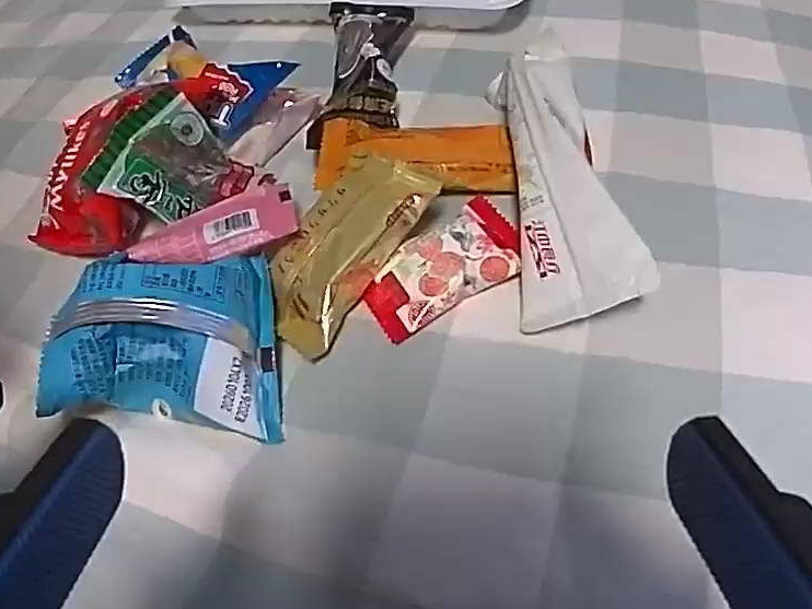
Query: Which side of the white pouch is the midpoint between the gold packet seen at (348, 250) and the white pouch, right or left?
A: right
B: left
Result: B
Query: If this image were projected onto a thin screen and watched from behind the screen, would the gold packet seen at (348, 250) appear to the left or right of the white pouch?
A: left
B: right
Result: B
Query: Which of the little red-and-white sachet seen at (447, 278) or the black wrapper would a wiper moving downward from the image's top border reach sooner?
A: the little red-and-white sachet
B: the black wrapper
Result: B
